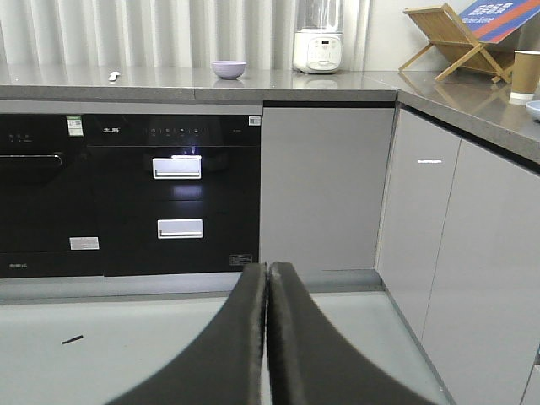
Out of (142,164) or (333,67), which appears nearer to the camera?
(142,164)

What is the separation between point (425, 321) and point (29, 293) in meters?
1.429

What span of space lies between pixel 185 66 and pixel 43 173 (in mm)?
827

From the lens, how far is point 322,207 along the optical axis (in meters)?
1.581

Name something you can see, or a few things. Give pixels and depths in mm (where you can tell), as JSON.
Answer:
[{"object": "spoon", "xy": [114, 76]}, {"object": "grey L-shaped worktop", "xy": [321, 84], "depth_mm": 1508}, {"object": "plate", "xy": [533, 110]}, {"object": "white blender", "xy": [316, 42], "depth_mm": 1752}, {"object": "bowl", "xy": [229, 68], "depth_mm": 1540}]

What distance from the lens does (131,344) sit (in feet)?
4.683

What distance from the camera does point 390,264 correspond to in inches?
60.33

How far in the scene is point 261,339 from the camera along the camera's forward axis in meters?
0.083

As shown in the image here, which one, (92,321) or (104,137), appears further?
(92,321)

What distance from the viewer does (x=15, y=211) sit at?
4.838 ft

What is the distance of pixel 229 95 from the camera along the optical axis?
1382mm

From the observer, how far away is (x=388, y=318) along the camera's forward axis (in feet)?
5.143

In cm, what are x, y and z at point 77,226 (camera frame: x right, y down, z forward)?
(-69.8, 13.6, 152.3)

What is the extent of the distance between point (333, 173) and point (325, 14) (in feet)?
2.421

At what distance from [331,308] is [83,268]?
3.128 ft

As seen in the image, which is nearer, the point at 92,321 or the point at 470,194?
the point at 470,194

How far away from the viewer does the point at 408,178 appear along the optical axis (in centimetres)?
136.6

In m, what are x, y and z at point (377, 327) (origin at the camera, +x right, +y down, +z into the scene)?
(0.386, 0.501, 1.517)
